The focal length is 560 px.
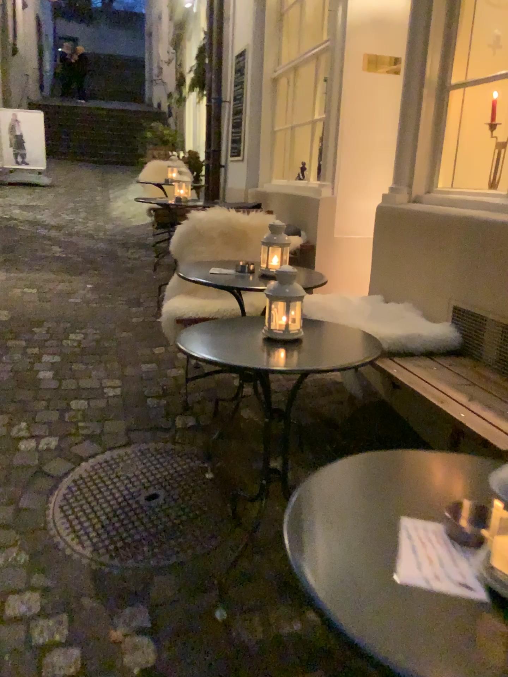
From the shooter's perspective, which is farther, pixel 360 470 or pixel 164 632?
pixel 164 632

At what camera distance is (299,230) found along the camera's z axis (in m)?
3.90

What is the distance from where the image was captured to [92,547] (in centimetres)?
181

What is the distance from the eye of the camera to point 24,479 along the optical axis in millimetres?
2100

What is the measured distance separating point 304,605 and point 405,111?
6.96 ft

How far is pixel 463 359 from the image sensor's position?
212 cm

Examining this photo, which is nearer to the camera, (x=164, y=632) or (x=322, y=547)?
(x=322, y=547)

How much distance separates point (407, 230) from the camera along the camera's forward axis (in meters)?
2.51

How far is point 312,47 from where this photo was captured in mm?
4324

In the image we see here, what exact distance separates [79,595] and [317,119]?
372 cm

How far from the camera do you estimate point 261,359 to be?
1.42 m

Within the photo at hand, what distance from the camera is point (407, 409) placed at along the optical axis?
2.47 metres

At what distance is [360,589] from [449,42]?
2.51 m

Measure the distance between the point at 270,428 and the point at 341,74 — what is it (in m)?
2.29

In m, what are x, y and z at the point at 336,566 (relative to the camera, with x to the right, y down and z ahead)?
(0.11, 0.31, 0.73)

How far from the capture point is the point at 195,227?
2.78m

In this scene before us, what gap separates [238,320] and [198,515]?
27.9 inches

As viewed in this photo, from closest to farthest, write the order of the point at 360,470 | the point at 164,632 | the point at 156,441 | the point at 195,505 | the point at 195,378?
the point at 360,470 < the point at 164,632 < the point at 195,505 < the point at 156,441 < the point at 195,378

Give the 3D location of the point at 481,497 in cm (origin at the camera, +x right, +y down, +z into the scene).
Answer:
(37, 27, 91)

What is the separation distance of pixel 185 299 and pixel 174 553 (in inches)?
45.7

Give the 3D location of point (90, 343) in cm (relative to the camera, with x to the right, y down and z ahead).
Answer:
(-95, 7, 327)

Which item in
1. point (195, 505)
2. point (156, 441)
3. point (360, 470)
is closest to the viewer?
point (360, 470)

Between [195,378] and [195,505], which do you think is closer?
[195,505]
